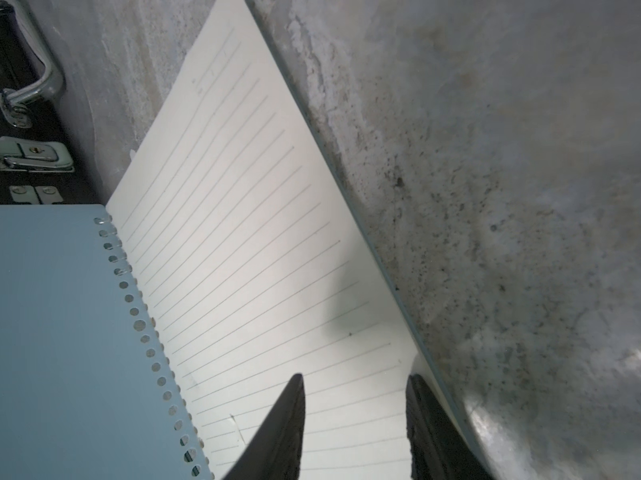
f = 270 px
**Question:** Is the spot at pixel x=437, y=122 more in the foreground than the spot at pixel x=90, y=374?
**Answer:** Yep

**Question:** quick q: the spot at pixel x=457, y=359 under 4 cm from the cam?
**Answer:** Nope

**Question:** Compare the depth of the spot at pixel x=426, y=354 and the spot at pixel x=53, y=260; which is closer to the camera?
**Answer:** The spot at pixel x=426, y=354

